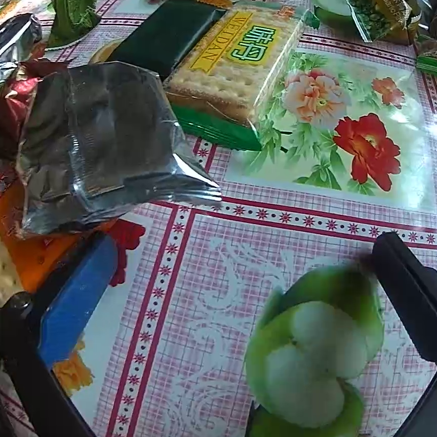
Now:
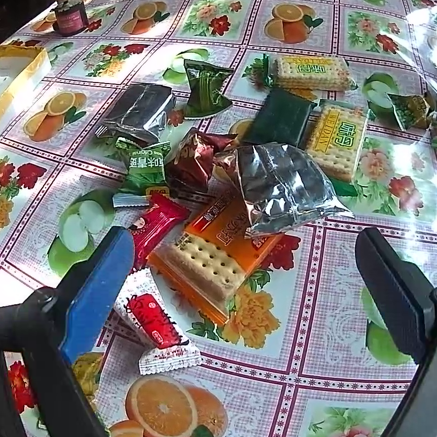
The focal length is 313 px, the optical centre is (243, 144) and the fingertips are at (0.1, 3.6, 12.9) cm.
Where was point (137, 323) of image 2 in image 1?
out of view
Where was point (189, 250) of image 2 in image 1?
out of view
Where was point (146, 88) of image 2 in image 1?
[11, 21]
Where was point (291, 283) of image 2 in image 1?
[118, 312]
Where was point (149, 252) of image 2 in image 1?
out of view
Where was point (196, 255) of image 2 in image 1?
out of view
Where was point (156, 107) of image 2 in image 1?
[6, 40]
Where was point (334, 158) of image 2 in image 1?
[222, 81]
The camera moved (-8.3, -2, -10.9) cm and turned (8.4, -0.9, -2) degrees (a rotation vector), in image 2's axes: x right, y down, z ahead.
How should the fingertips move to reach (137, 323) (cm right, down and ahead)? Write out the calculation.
Match in image 1: out of view, so can't triangulate
Depth by eye: about 15.8 cm
Right of the camera: about -6.4 cm
Down from the camera: about 10.8 cm
Offset = (right, down, depth) - fingertips = (-6.4, 10.8, 15.8) - (0.1, 3.6, 12.9) = (-6.5, 7.2, 2.9) cm
Between the fingers? no
